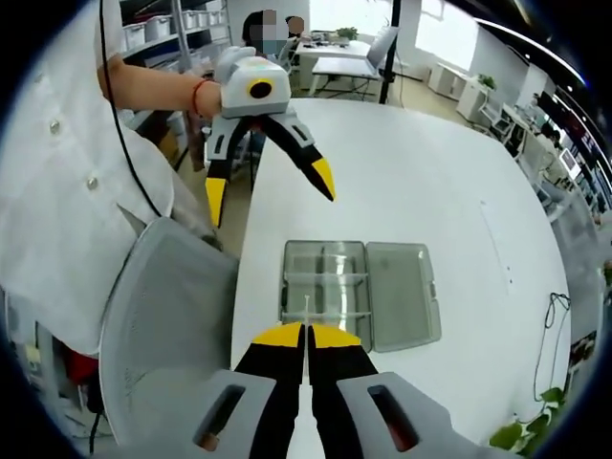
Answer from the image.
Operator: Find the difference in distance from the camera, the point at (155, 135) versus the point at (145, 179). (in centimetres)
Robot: 89.4cm.
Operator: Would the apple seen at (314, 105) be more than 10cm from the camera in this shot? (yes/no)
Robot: The camera can't see the apple from here.
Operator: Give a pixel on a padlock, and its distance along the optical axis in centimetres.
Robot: I can't tell, because I don't see any padlock.
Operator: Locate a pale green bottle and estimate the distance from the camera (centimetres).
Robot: This photo doesn't show any pale green bottle.
